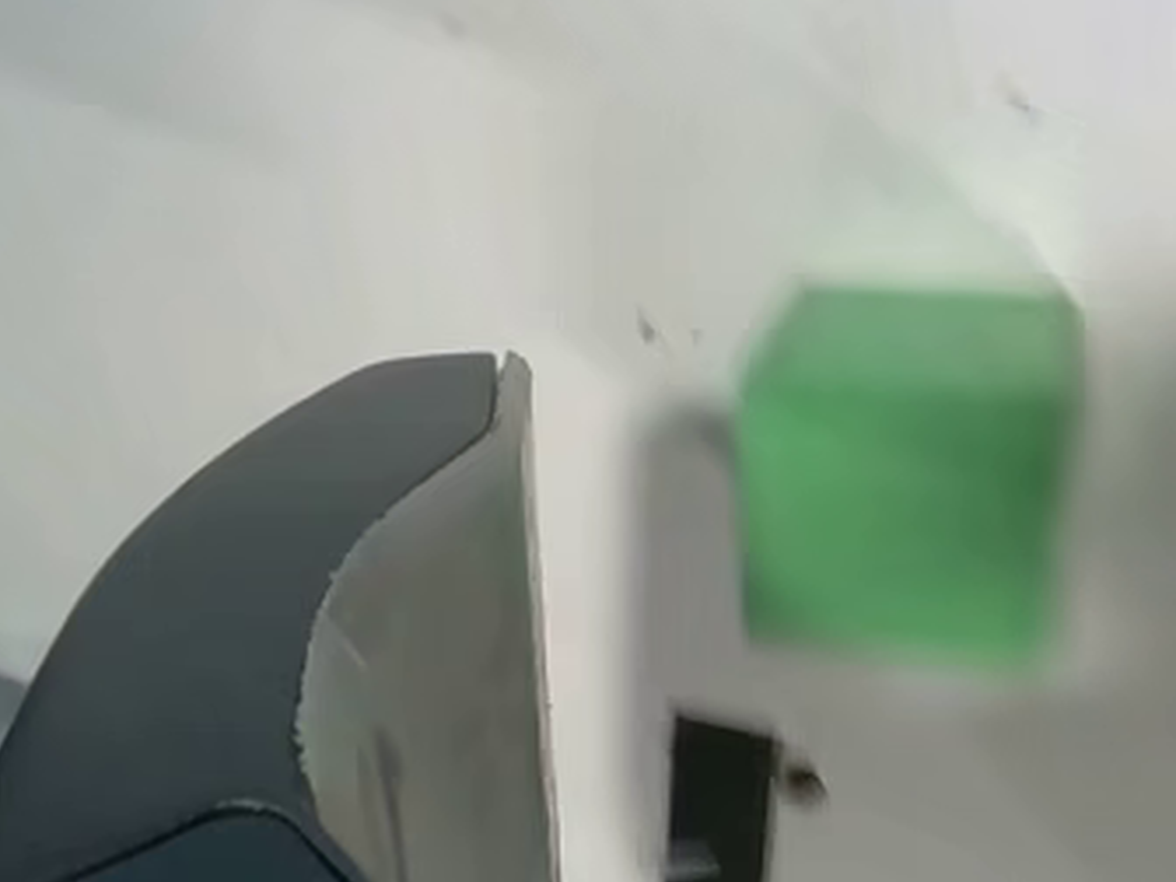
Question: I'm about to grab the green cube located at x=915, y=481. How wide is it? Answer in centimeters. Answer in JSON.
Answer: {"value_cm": 4.0}

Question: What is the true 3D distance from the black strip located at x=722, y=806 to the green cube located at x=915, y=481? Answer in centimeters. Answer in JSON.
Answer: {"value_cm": 10.4}

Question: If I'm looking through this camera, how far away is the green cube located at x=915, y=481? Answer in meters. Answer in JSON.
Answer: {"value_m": 0.171}

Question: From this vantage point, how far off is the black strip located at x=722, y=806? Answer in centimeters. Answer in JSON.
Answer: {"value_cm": 25.5}

